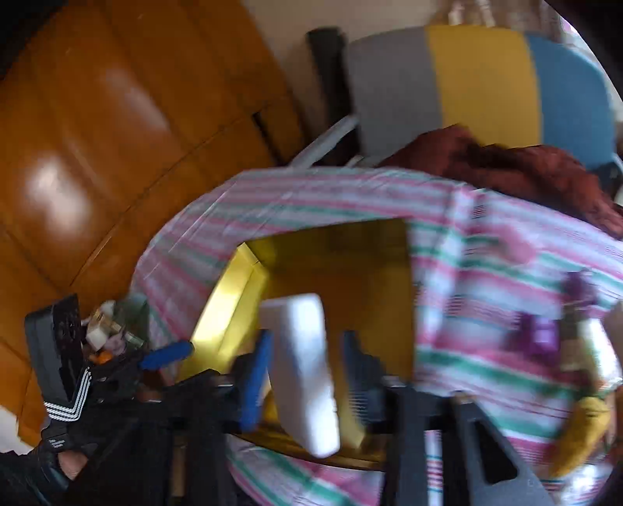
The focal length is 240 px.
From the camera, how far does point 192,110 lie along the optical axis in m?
0.78

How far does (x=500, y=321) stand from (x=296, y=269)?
298mm

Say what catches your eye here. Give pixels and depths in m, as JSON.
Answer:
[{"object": "gold box", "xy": [230, 311], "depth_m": 0.364}]

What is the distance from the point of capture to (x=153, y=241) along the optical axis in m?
0.78

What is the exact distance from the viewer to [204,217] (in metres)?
0.69

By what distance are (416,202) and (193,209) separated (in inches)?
29.44

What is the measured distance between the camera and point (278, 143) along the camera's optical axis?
1172 millimetres

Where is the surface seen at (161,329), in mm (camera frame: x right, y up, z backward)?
(-301, -121, -424)

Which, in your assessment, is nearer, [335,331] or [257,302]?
[335,331]

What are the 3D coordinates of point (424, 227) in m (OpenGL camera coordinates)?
(0.176, 0.067, -0.322)

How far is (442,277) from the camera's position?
0.27 m

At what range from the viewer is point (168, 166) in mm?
795

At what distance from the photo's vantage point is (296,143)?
1.28 m

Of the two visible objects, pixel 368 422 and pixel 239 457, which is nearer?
pixel 368 422

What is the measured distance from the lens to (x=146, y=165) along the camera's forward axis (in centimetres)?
71.9

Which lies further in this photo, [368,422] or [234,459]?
[234,459]

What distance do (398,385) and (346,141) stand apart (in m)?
1.11

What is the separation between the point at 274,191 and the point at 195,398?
584 millimetres
